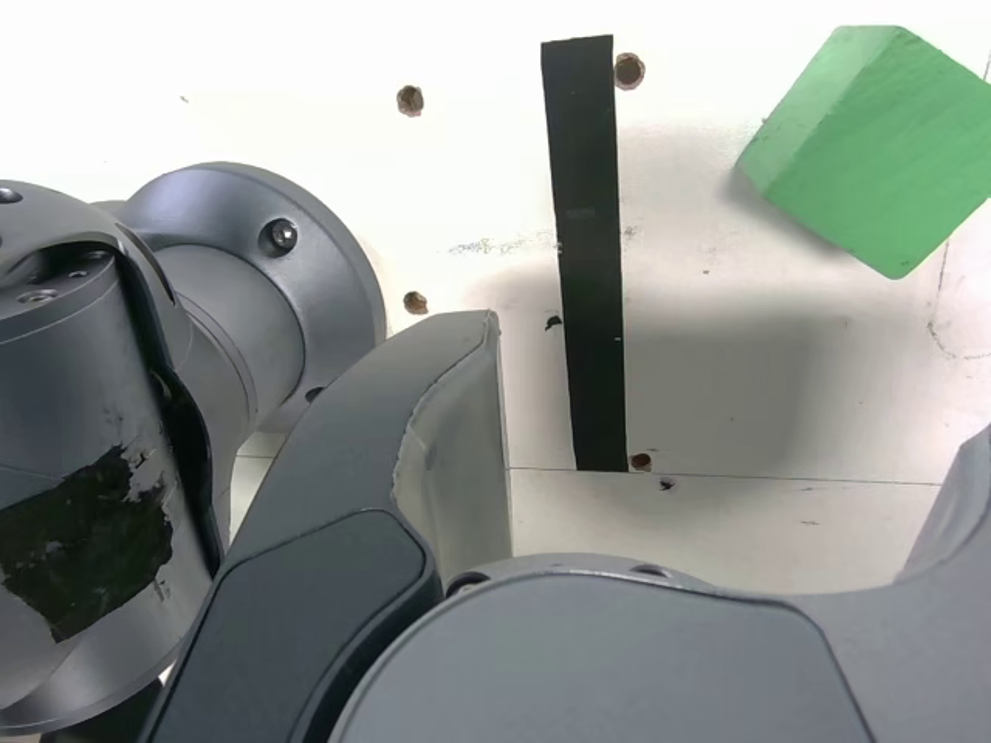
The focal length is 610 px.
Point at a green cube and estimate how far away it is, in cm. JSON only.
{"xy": [872, 150], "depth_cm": 12.9}
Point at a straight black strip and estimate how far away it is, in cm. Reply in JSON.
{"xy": [579, 101], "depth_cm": 17.3}
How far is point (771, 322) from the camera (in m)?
0.193
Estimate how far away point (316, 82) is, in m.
0.185
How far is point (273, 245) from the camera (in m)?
0.197
